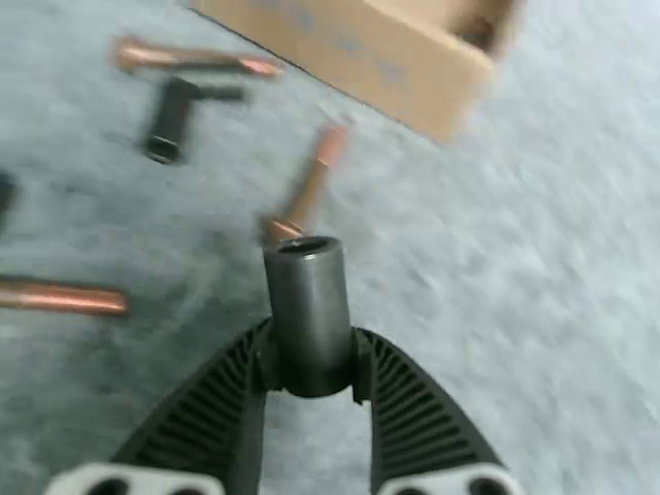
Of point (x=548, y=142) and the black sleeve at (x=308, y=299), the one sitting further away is point (x=548, y=142).
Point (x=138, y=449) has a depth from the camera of 0.08 metres.
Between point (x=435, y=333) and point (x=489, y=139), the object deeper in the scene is point (x=489, y=139).
